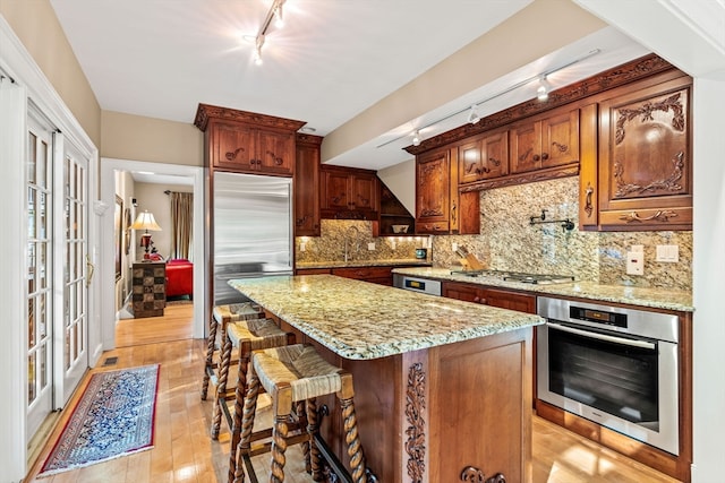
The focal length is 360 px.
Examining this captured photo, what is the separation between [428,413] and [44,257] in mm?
2579

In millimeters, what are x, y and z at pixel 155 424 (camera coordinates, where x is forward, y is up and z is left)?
(2391, -1221, 1376)

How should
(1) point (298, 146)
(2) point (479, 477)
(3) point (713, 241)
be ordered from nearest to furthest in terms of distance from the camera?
(2) point (479, 477) → (3) point (713, 241) → (1) point (298, 146)

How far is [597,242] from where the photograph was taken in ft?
9.09

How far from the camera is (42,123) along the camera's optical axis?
7.38ft

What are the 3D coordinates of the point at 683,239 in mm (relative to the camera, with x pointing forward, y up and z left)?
(2277, 14, -2036)

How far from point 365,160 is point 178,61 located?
7.92 feet

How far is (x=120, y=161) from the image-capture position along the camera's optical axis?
3971 millimetres

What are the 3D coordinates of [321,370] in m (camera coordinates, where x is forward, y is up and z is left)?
(1.46, -0.53, 0.17)

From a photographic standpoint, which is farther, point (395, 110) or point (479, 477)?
point (395, 110)

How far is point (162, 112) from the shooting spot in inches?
156

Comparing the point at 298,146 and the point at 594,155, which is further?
the point at 298,146

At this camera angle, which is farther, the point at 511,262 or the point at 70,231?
the point at 511,262

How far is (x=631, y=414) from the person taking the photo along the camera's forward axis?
203cm

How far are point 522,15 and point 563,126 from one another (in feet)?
2.92

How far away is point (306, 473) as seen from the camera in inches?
75.4

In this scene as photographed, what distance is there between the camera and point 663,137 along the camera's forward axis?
2129 mm

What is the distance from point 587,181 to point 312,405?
7.67ft

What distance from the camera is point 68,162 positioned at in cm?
281

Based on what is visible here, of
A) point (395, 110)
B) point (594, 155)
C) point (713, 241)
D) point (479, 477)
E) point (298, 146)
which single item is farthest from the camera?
point (298, 146)

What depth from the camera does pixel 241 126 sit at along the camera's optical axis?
159 inches

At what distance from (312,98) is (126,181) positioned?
18.1 ft

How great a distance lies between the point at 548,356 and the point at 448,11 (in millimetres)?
2311
